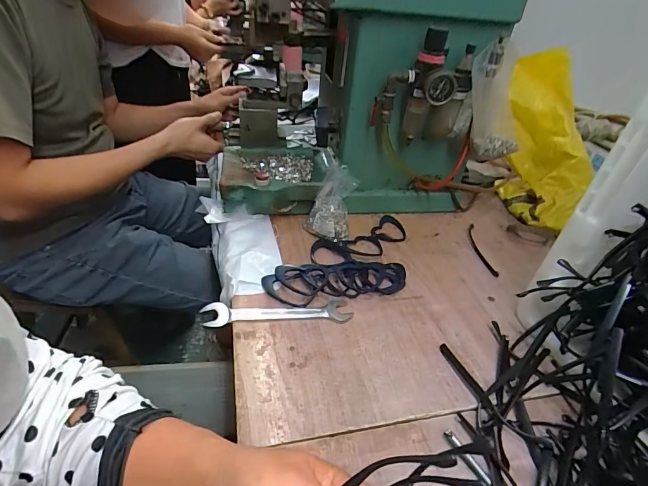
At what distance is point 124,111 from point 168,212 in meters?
0.276

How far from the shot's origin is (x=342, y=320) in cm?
47.5

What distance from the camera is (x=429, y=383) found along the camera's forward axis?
413 millimetres

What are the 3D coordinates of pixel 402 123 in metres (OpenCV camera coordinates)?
(0.117, -0.179, 0.573)

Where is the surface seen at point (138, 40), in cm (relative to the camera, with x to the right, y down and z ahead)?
(-47.4, -51.8, 98.5)

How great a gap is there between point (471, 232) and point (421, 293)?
206mm

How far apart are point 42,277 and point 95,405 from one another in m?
0.605

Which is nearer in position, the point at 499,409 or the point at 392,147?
the point at 499,409

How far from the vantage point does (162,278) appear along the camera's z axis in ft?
2.511

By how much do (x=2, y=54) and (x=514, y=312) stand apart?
747mm

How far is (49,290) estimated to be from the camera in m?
0.745

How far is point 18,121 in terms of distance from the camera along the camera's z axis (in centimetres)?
53.4

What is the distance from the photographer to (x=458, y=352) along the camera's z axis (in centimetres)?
44.8

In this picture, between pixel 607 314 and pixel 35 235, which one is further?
pixel 35 235

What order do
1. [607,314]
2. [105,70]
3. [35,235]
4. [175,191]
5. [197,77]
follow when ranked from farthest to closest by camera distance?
1. [197,77]
2. [175,191]
3. [105,70]
4. [35,235]
5. [607,314]

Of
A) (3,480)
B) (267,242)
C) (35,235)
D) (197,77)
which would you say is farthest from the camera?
(197,77)

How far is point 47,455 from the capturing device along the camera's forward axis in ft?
0.812

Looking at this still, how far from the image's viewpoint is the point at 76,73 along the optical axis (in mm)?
671

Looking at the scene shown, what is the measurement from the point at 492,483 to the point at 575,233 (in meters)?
0.263

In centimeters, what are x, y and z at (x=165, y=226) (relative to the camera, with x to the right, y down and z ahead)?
(-41.5, -4.4, 100.6)

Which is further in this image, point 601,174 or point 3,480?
point 601,174

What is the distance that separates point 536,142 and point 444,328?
44.7 cm

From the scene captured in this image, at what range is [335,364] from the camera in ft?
1.391
